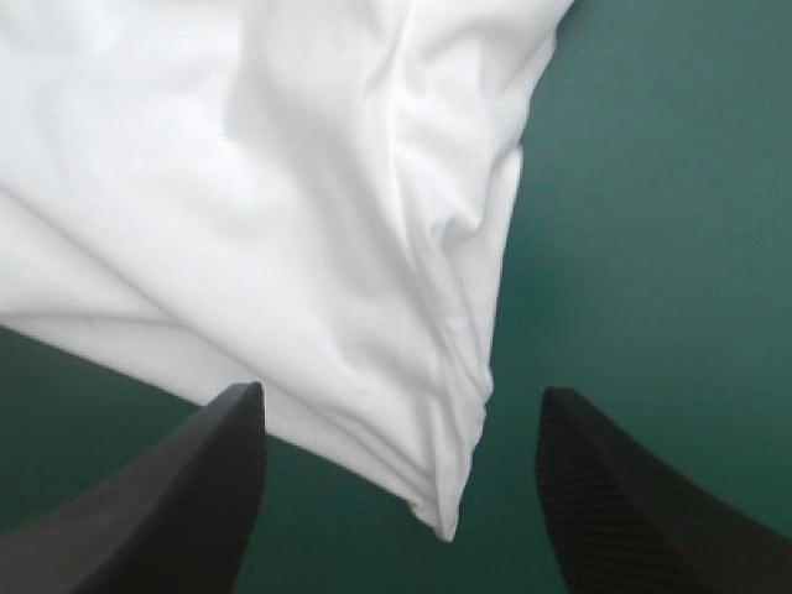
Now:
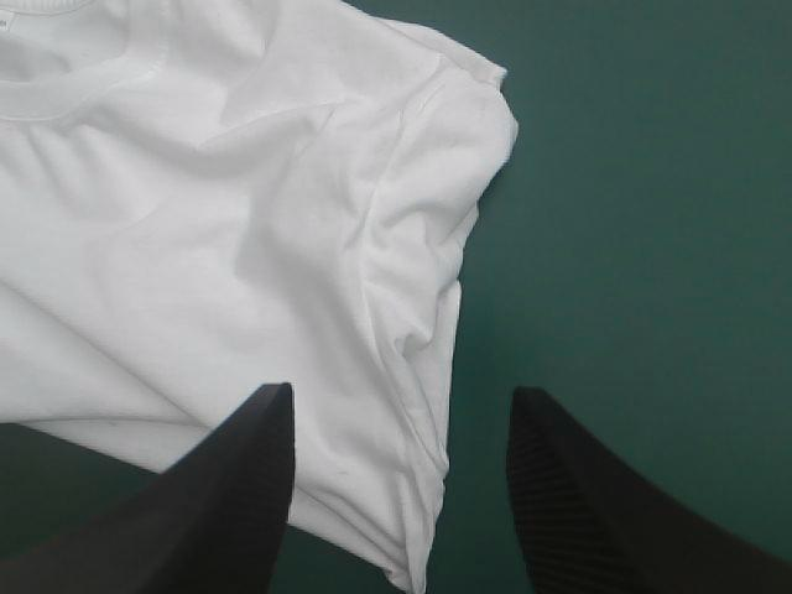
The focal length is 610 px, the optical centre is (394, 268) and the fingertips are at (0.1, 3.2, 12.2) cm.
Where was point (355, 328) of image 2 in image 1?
[379, 211]
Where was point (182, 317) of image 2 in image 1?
[159, 195]
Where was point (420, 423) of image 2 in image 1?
[458, 337]
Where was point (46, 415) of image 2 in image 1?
[8, 310]
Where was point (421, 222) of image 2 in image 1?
[475, 53]
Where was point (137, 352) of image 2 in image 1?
[107, 238]
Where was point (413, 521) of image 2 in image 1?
[445, 452]
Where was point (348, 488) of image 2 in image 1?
[367, 409]
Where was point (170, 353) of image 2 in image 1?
[146, 240]
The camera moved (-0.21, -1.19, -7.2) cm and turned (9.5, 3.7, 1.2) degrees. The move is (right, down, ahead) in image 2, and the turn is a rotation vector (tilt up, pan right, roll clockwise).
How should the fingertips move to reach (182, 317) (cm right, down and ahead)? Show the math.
Same point in image 1: (159, 195)
Lens distortion: small
With the camera's turn undone = (159, 195) rotated by (-9.5, -3.7, -1.2) degrees = (113, 301)
Parallax in x = 113 - 182 = -69 px
Pixels from centre = 113 - 394 = -281 px
Depth = (focal length * move right - pixels from centre * move ahead) / parallax = (610 * (-0.21) - (-281) * (-7.2)) / (-69) = (-128.1 - 2023.2) / (-69) = -2151.3 / (-69) = 31.2 cm
Right of the camera = (x - centre x) * depth / focal length = (182 - 394) * 31.2 / 610 = -10.8 cm
Down from the camera = (y - centre y) * depth / focal length = (317 - 268) * 31.2 / 610 = 2.5 cm
Offset = (right, down, depth) - fingertips = (-10.8, 2.5, 31.2) - (0.1, 3.2, 12.2) = (-10.9, -0.7, 19.0) cm
Would the fingertips close on that exact spot? no
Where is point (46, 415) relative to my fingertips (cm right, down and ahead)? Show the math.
Same point in image 1: (8, 310)
Lens distortion: small
With the camera's turn undone = (8, 310) rotated by (-9.5, -3.7, -1.2) degrees = (-59, 427)
Parallax in x = -59 - 46 = -105 px
Pixels from centre = -59 - 394 = -453 px
Depth = (focal length * move right - pixels from centre * move ahead) / parallax = (610 * (-0.21) - (-453) * (-7.2)) / (-105) = (-128.1 - 3261.6) / (-105) = -3389.7 / (-105) = 32.3 cm
Right of the camera ≈ -18.2 cm
Down from the camera ≈ 7.7 cm
Offset = (right, down, depth) - fingertips = (-18.2, 7.7, 32.3) - (0.1, 3.2, 12.2) = (-18.3, 4.5, 20.1) cm
Would the fingertips close on that exact spot? no
